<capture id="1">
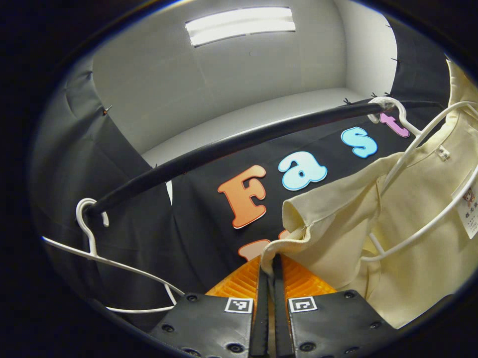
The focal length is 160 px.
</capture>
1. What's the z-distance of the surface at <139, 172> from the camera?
75.7 cm
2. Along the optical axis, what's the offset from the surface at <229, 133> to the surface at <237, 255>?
-79.0 cm
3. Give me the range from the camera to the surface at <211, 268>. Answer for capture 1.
64.0 cm
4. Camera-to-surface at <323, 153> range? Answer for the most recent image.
70.7 cm
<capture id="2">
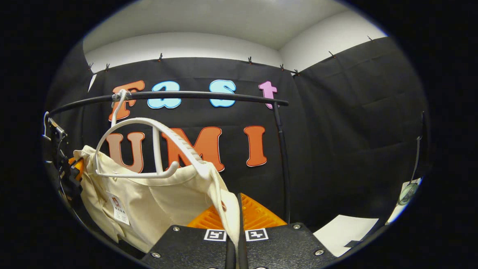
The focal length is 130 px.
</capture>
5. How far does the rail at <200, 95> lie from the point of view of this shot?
26.8 cm
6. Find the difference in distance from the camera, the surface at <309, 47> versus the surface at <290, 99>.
31.0 cm
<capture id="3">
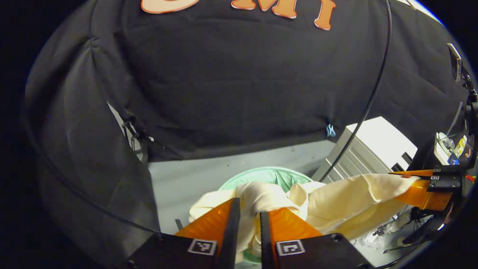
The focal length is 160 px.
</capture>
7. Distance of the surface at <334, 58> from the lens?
63.9 cm
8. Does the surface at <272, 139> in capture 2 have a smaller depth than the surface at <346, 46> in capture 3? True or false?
false
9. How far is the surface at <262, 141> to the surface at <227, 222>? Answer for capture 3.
102.3 cm
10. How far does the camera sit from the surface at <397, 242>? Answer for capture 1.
10.9 cm
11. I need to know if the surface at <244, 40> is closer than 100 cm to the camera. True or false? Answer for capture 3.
true
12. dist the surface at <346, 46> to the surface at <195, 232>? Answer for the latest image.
100.1 cm
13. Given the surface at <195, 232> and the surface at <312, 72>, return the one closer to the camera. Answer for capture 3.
the surface at <195, 232>
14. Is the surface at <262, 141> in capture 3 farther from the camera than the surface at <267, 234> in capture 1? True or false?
true
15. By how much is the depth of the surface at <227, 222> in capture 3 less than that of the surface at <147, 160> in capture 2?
55.5 cm
